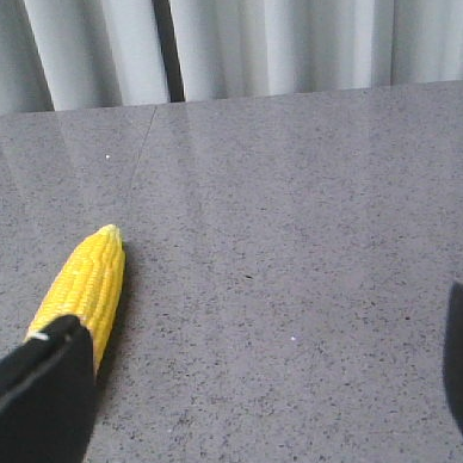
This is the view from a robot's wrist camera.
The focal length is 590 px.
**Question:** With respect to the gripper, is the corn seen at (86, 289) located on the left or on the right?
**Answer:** left

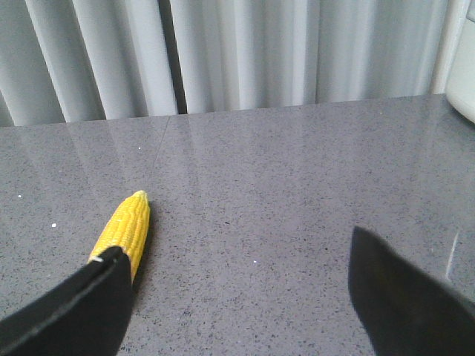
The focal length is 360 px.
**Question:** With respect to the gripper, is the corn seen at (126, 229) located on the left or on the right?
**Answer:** left

